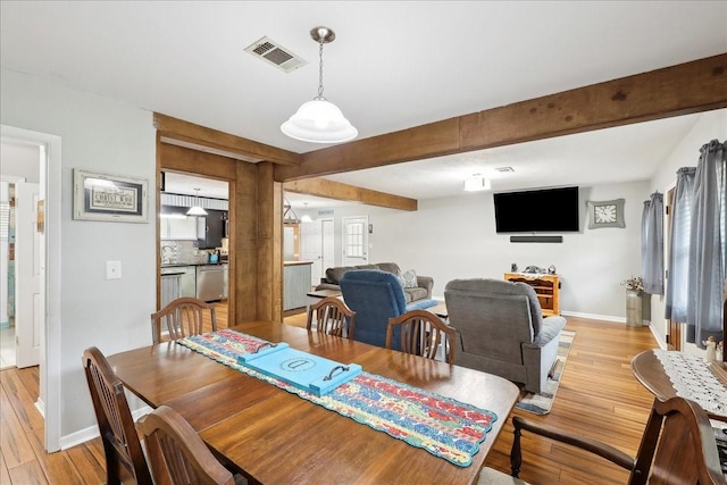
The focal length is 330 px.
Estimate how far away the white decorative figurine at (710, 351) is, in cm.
179.4
